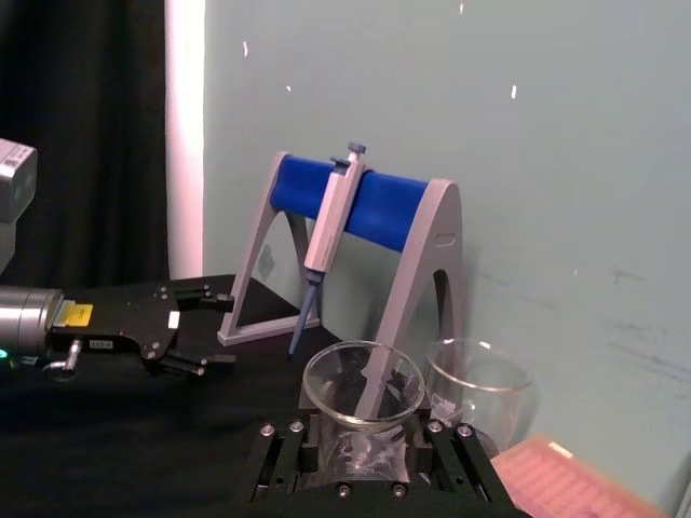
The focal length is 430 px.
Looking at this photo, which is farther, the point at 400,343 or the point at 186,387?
the point at 186,387

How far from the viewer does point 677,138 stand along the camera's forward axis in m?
0.309

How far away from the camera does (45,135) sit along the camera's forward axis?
33.49 inches

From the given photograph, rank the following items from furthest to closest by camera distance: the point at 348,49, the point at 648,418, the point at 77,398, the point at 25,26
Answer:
the point at 25,26 > the point at 348,49 > the point at 77,398 > the point at 648,418

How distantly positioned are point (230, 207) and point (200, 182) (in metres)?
0.168

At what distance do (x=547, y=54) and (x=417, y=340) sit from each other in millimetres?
345

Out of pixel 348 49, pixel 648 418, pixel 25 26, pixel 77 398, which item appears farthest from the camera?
pixel 25 26

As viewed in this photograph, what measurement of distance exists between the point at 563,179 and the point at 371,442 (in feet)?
1.067

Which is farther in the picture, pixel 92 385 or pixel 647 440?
pixel 92 385

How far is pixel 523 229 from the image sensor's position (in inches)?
16.23

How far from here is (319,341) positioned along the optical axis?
0.648 meters

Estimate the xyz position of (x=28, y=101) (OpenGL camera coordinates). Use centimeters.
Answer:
(-61.3, 30.7, -82.1)

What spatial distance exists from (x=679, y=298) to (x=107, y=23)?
1.039m

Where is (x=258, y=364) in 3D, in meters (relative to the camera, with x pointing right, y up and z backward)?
(-0.111, -0.139, -0.561)

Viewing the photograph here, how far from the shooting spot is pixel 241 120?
2.868 ft

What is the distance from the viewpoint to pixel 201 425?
43.6cm

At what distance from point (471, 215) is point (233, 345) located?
36.8 centimetres

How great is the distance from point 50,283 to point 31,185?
0.768 metres

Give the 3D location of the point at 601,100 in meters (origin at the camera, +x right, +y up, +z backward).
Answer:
(0.213, 0.131, -0.347)

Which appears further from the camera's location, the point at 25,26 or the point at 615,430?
the point at 25,26

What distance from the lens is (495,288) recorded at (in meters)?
0.443

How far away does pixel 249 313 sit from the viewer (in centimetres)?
71.5

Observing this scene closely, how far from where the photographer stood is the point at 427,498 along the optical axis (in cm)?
10.9
